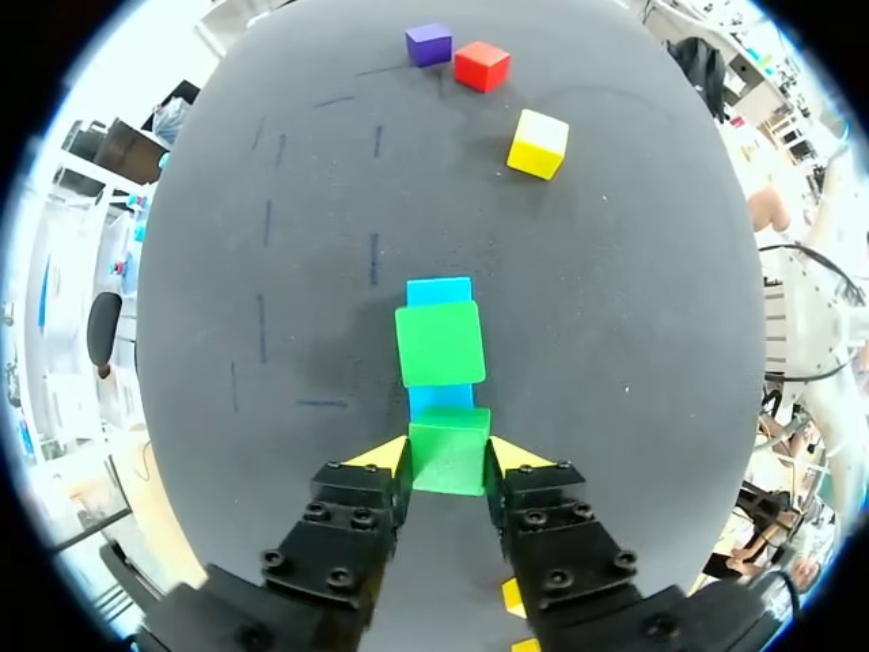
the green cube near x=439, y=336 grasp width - 2.9cm
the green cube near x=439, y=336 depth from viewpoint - 10.2cm
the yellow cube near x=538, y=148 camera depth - 13.3cm
